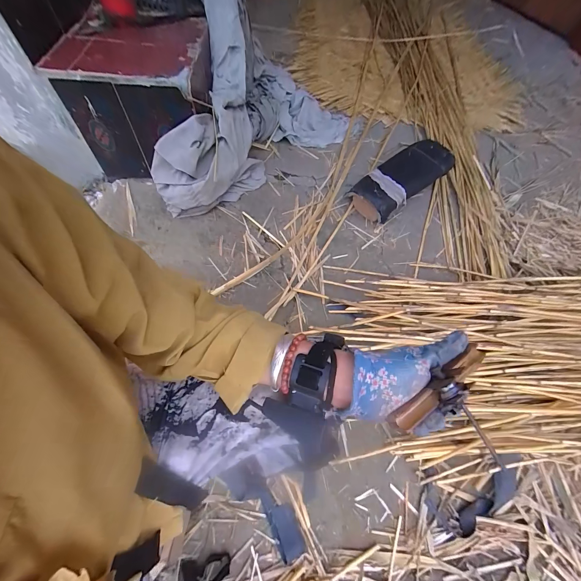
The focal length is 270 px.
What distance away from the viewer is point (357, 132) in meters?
1.211

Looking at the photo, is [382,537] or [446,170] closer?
[382,537]

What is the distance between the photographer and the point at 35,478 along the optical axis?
15.3cm

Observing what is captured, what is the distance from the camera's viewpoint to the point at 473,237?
0.927 metres

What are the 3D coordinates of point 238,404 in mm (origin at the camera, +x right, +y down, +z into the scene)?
(-56, 122, 288)

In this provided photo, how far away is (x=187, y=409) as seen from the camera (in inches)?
12.84

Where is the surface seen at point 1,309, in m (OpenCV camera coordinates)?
(-0.136, 0.009, 0.126)

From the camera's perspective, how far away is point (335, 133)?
1145 mm

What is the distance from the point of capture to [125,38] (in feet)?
2.538

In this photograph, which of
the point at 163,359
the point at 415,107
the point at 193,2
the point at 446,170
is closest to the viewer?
the point at 163,359

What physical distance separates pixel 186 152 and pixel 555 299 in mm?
1115

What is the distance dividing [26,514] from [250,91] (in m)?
1.423

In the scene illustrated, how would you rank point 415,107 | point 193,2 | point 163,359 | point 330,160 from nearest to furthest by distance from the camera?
point 163,359, point 193,2, point 330,160, point 415,107

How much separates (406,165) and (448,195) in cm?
21.9

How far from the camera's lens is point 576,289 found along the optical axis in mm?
722

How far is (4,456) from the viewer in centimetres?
13.9

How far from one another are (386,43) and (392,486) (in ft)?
8.767

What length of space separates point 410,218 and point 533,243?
412mm

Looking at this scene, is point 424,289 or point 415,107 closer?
point 424,289

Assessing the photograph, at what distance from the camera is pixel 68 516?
16.6cm

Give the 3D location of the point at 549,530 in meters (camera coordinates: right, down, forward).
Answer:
(0.572, 0.531, 0.593)

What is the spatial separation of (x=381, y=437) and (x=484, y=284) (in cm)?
51.8
